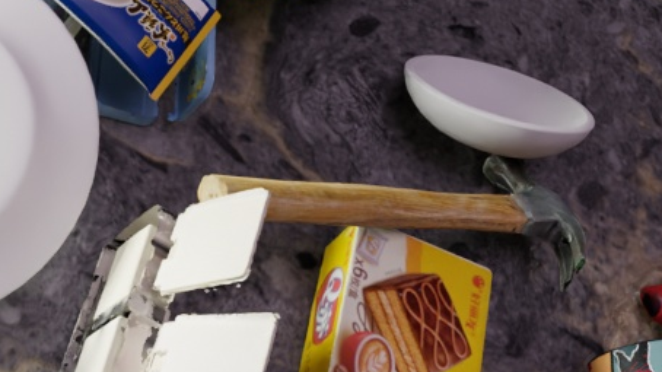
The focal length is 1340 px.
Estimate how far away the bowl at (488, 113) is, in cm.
105.1
